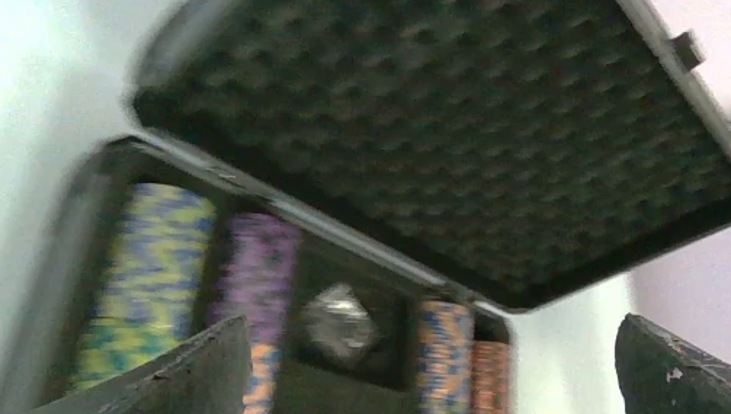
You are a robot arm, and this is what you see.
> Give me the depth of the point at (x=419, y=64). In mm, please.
In camera coordinates, the point at (x=419, y=64) has a depth of 308 mm.
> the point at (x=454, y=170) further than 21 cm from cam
yes
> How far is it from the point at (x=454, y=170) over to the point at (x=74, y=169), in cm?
The distance from the point at (x=454, y=170) to the point at (x=74, y=169) is 20.5 cm.
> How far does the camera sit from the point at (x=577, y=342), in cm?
The z-distance from the camera to the point at (x=577, y=342) is 66.6 cm.
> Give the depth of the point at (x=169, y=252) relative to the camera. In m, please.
From the lens, the point at (x=169, y=252) is about 0.296 m away.
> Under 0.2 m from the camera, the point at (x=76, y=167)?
no
